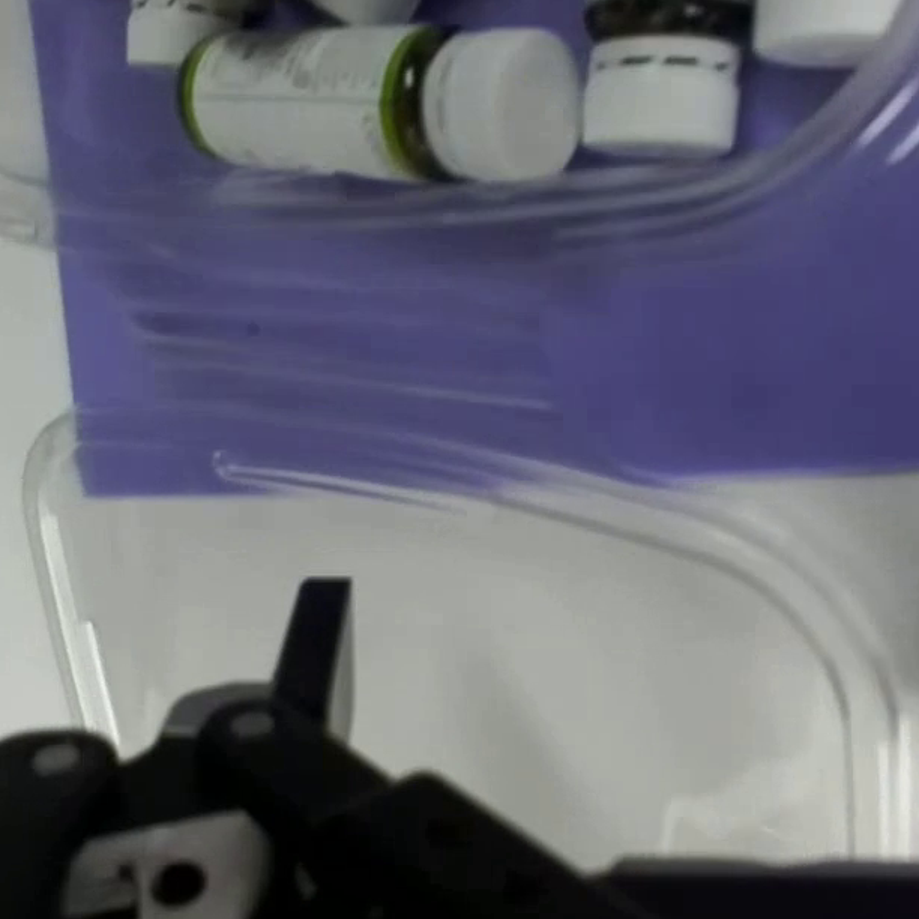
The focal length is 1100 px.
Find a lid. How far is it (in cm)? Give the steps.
Position in the image: (659, 96)
Edges: (586, 92), (738, 101)
Span in pixels = sqrt((738 - 586)**2 + (101 - 92)**2) = 152 px
Real span ~ 2.1 cm
Distance from the camera = focal length * real span / span in pixels = 1100 * 2.1 / 152 = 15.2 cm
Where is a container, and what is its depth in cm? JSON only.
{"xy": [619, 659], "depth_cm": 19.5}
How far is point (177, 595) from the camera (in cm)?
25.8
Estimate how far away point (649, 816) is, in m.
0.20
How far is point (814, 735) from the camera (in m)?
0.18
